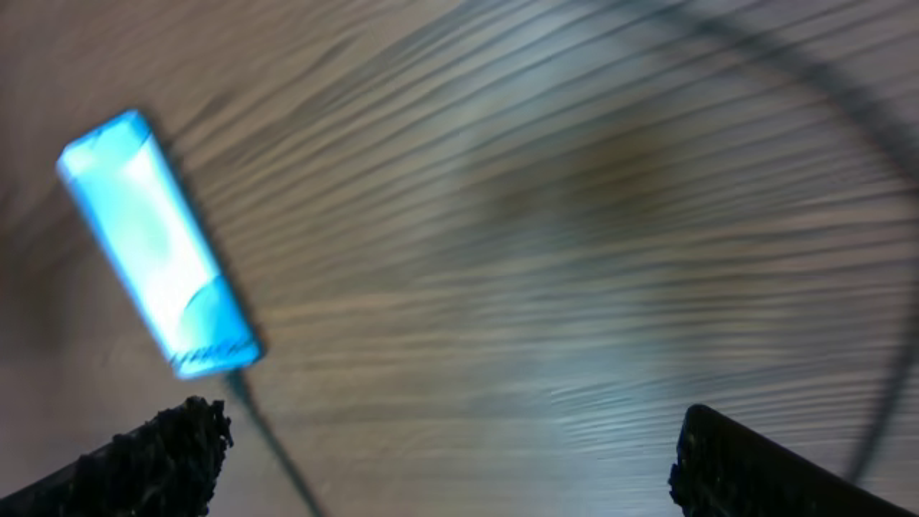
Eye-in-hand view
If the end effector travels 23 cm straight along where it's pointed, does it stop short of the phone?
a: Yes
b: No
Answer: b: No
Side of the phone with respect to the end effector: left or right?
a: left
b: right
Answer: a: left
